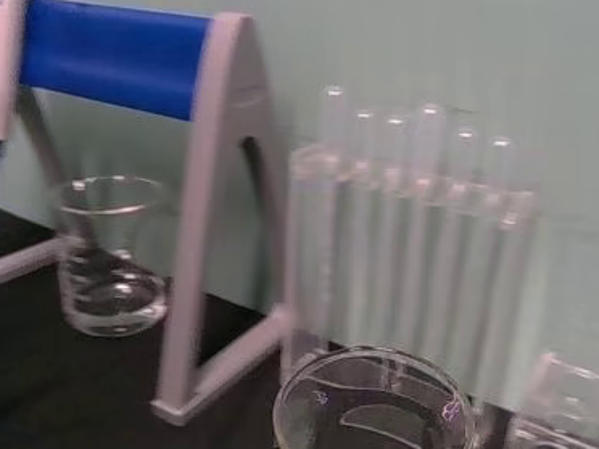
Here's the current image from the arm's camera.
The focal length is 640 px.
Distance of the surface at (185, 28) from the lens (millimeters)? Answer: 422
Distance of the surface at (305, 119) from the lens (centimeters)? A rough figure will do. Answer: 50
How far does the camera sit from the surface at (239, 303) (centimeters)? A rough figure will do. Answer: 61
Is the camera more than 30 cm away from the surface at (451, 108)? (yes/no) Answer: yes
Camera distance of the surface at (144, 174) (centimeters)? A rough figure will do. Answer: 64
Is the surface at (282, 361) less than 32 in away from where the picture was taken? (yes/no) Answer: yes
